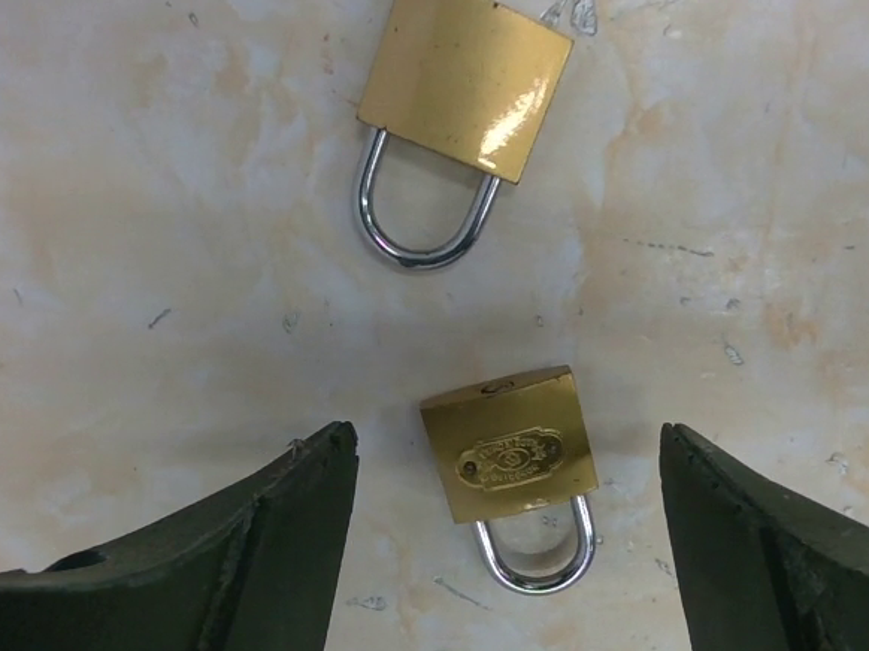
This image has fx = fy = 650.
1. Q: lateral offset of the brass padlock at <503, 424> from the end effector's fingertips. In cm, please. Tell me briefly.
0.1 centimeters to the left, roughly.
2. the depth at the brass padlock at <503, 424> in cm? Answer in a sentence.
The depth is 15.0 centimeters.
